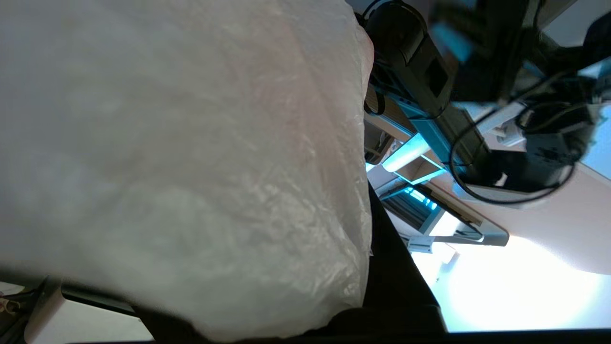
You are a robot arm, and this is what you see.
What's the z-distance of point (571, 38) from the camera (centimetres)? That's 38.9 centimetres.
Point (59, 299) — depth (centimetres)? It's 32.5 centimetres away.
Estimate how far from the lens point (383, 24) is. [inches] I'd say 13.2 inches.
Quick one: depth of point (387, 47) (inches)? 13.1 inches, roughly.
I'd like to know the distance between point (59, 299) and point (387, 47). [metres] My estimate is 0.438 metres.
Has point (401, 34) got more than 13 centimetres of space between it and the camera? Yes
